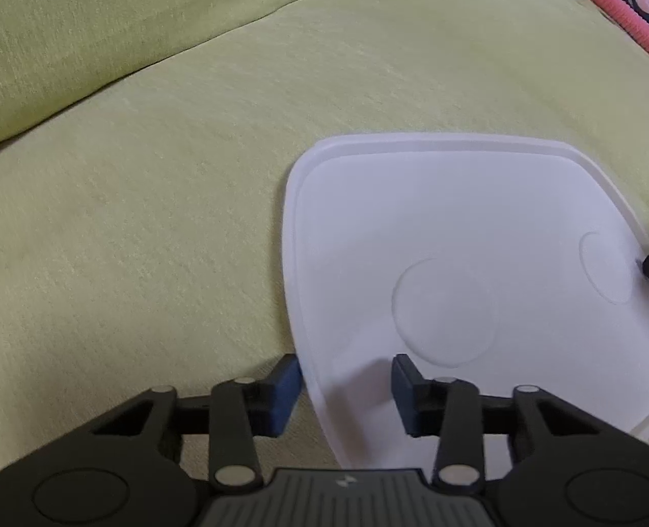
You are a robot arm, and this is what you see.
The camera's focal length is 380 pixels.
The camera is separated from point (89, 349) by 14.8 cm.
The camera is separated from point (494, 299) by 17.4 cm.
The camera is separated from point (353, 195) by 20.0 cm.
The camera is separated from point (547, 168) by 22.7 cm.
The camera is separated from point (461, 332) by 16.6 cm.
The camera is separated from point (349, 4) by 32.0 cm.
